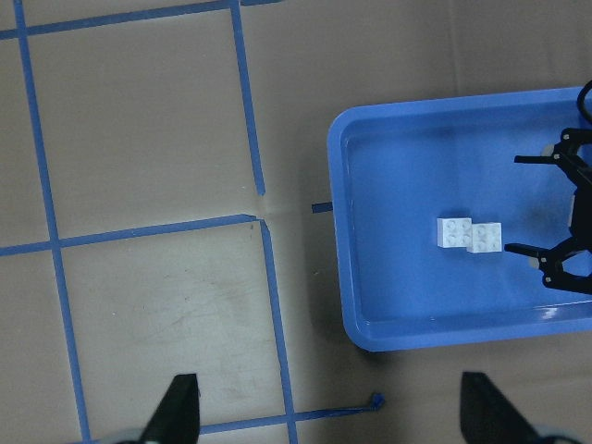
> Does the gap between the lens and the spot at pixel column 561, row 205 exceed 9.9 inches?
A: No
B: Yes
B: Yes
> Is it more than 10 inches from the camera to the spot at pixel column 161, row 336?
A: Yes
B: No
A: Yes
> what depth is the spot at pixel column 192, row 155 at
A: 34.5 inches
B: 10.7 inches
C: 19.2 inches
C: 19.2 inches
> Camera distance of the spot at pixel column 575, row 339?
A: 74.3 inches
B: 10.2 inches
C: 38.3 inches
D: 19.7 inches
D: 19.7 inches
